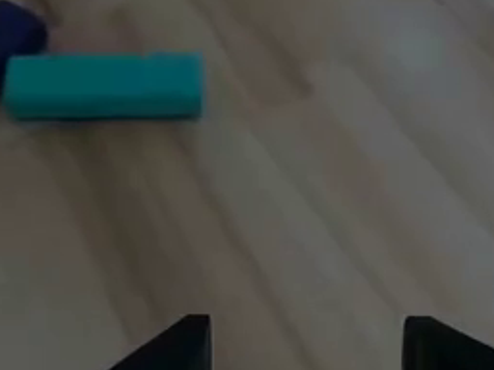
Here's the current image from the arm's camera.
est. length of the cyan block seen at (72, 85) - 7.6 cm.
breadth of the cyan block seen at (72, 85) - 2.5 cm.
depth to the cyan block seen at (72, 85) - 24.2 cm.
